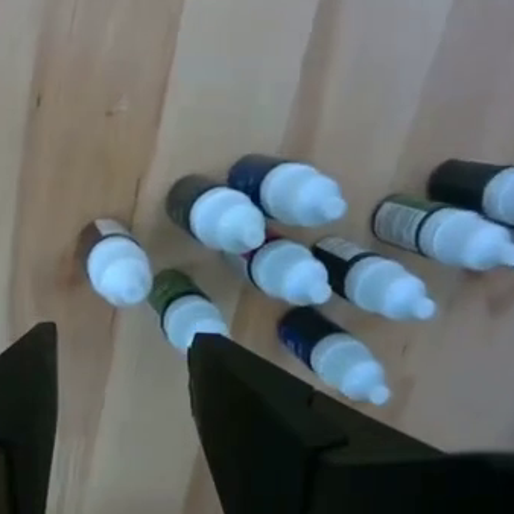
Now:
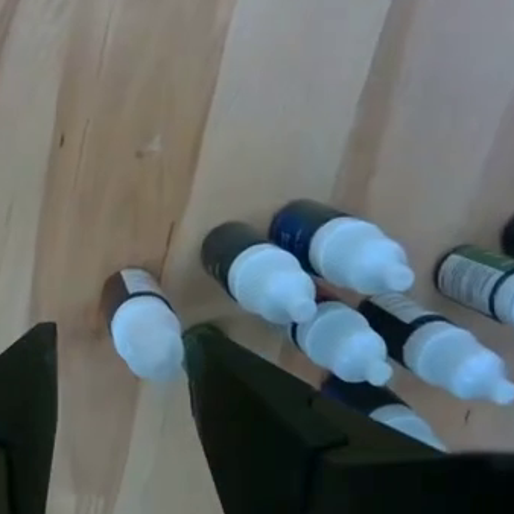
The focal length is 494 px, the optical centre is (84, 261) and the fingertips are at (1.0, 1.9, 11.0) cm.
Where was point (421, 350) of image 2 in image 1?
[359, 281]
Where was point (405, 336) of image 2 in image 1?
[345, 270]
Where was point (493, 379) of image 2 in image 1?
[415, 297]
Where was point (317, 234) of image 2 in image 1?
[266, 177]
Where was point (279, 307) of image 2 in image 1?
[234, 239]
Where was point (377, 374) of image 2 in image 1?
[318, 294]
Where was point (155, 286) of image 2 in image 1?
[127, 232]
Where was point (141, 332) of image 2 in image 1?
[114, 266]
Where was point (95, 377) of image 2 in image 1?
[73, 321]
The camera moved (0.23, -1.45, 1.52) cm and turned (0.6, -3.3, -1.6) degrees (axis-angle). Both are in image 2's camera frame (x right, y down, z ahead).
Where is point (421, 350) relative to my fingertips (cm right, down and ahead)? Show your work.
Match in image 1: (359, 281)
Lens distortion: small
Without the rotation = (359, 281) rotated by (-0.6, 3.3, 1.6) degrees = (397, 295)
Shift in y = 295 - 350 = -55 px
Pixels from centre = 295 - 261 = 34 px
Depth = (focal length · move down - pixels from centre · move ahead) / shift = (494 · (-1.45) - 34 · 1.52) / (-55) = (-716.3 - 51.68) / (-55) = -767.98 / (-55) = 14.0 cm
Right of the camera ≈ 9.7 cm
Down from the camera ≈ 2.5 cm
From the fingertips = (right, down, depth) - fingertips = (9.7, 2.5, 14.0) - (1.0, 1.9, 11.0) = (8.7, 0.6, 3.0) cm
Between the fingers? no
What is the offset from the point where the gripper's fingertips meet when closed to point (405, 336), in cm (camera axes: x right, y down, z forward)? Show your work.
Match in image 1: (345, 270)
Lens distortion: small
Without the rotation = (345, 270) rotated by (-0.6, 3.3, 1.6) degrees = (382, 283)
Shift in y = 283 - 336 = -53 px
Pixels from centre = 283 - 261 = 22 px
Depth = (focal length · move down - pixels from centre · move ahead) / shift = (494 · (-1.45) - 22 · 1.52) / (-53) = (-716.3 - 33.44) / (-53) = -749.74 / (-53) = 14.1 cm
Right of the camera ≈ 9.3 cm
Down from the camera ≈ 2.2 cm
From the fingertips = (right, down, depth) - fingertips = (9.3, 2.2, 14.1) - (1.0, 1.9, 11.0) = (8.3, 0.3, 3.1) cm
Between the fingers? no
